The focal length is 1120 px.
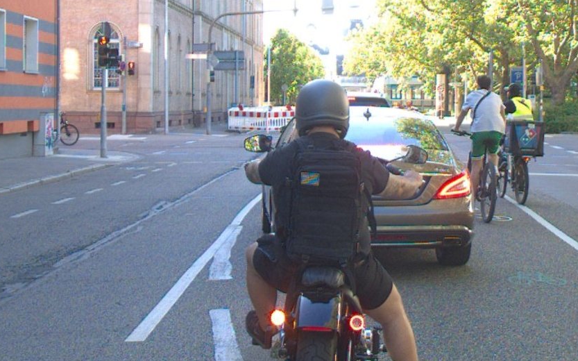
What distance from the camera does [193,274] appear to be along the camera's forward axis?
10.2m

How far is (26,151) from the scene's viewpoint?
29500 mm

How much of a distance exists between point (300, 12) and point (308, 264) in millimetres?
47568

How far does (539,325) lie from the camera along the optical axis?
7.70m

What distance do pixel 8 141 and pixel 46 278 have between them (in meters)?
18.6

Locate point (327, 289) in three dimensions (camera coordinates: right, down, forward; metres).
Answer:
(0.16, 0.43, 4.73)

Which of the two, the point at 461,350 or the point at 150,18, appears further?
the point at 150,18

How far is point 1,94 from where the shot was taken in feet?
88.2

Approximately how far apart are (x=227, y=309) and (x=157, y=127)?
4138 centimetres

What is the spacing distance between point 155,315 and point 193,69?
173 feet

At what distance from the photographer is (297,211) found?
5.08 meters

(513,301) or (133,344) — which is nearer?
(133,344)

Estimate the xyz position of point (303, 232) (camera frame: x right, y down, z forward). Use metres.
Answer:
(0.06, 0.21, 4.84)

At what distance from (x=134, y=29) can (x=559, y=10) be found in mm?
21241

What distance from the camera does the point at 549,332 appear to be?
743cm

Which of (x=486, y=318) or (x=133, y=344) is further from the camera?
(x=486, y=318)

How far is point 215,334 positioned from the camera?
7558 mm

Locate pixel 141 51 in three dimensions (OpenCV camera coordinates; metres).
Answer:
(-6.29, -5.27, 48.49)

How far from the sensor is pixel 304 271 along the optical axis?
4.91 m

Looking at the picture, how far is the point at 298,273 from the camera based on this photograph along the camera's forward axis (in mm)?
5089

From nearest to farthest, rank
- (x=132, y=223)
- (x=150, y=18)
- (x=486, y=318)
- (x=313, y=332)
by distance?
1. (x=313, y=332)
2. (x=486, y=318)
3. (x=132, y=223)
4. (x=150, y=18)

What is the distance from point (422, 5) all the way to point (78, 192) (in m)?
59.0

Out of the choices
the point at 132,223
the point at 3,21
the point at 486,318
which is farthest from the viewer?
the point at 3,21
